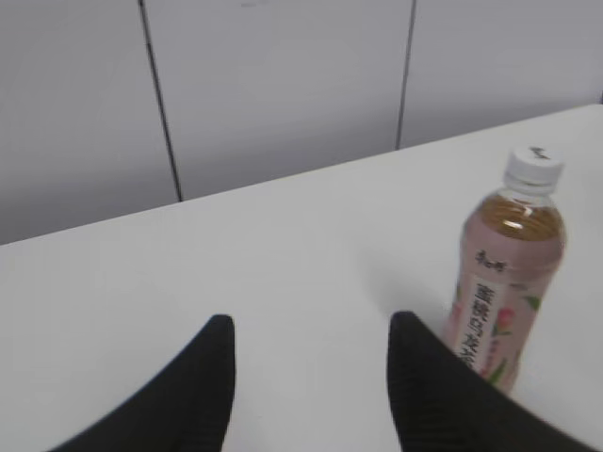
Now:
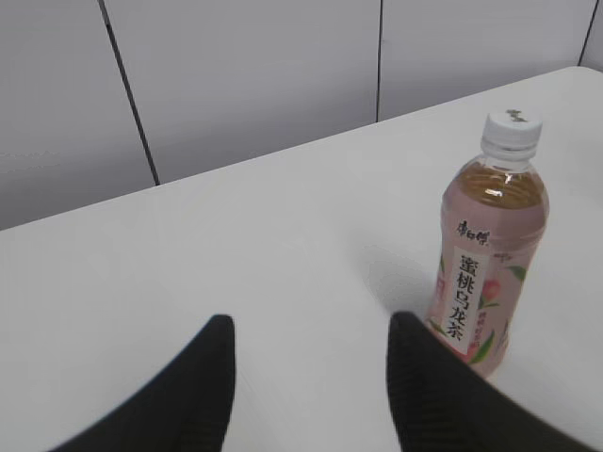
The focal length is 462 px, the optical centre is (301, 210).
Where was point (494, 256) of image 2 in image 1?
[509, 286]
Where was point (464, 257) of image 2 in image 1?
[480, 285]
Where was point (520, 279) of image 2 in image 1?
[534, 309]
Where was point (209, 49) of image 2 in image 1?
[240, 73]
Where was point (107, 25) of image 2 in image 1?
[148, 44]
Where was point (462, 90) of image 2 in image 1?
[481, 123]
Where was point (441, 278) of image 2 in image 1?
[456, 304]
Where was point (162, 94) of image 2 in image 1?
[192, 113]
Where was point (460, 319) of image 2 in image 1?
[472, 346]
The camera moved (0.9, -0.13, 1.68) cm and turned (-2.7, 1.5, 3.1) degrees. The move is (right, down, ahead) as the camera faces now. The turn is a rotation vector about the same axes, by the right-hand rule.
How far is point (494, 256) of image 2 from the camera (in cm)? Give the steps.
In image 1: (509, 286)
Lens distortion: small
Corrected for the turn = (509, 286) rotated by (2.7, -1.5, -3.1) degrees = (497, 252)
Disparity in y = 252 - 256 = -4 px, too small to triangulate
Estimated depth: about 28.9 cm
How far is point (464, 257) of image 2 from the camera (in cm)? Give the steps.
In image 1: (480, 285)
Lens distortion: small
Corrected for the turn = (480, 285) rotated by (2.7, -1.5, -3.1) degrees = (468, 253)
Disparity in x = 468 - 464 = 4 px, too small to triangulate
Estimated depth: about 30.4 cm
